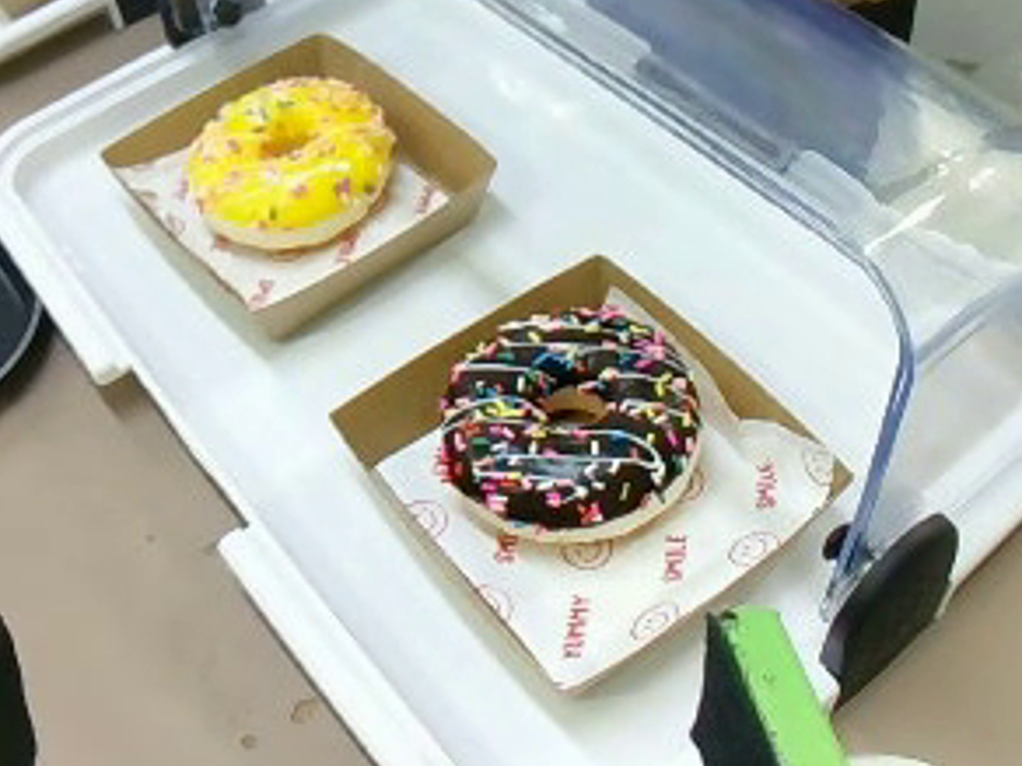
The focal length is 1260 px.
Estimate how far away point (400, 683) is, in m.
0.412
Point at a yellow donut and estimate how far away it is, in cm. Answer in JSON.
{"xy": [288, 166], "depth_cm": 55.2}
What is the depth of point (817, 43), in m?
0.363
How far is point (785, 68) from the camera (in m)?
0.349
